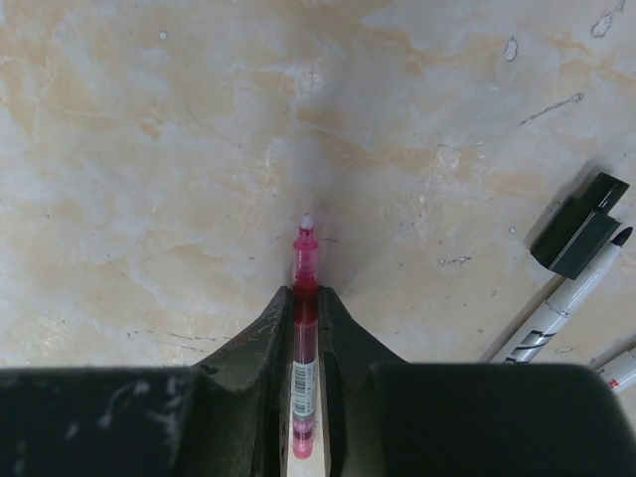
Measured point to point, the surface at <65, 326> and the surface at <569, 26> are 8.4 inches apart.
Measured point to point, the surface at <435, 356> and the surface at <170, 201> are 4.7 inches apart.
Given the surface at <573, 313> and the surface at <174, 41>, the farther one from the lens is the surface at <573, 313>.
